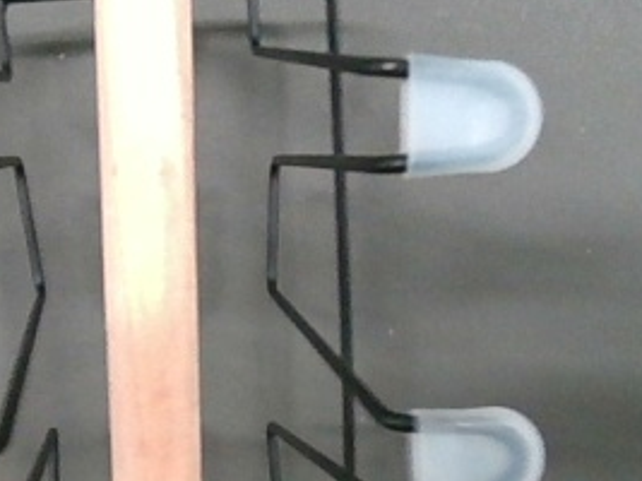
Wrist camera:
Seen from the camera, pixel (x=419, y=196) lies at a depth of 36.0 centimeters.
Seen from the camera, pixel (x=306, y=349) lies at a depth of 35.8 centimeters.
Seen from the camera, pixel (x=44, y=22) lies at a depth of 33.2 centimeters.
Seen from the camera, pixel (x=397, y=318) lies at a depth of 36.3 centimeters.
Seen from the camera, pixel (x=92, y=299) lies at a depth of 34.2 centimeters.
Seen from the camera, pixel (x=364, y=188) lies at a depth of 35.6 centimeters.
